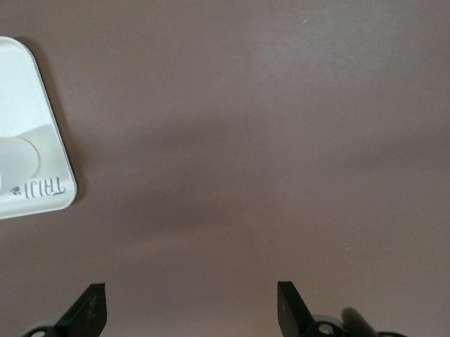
how much left or right till im lined up with the cup
Report lengths in mm. Left: 218 millimeters
how far is the cup in front of gripper along the direction its pointing
Report lengths in mm. Roughly 166 millimeters
Am I supposed to move up or down in my camera frame to point at the cup? Up
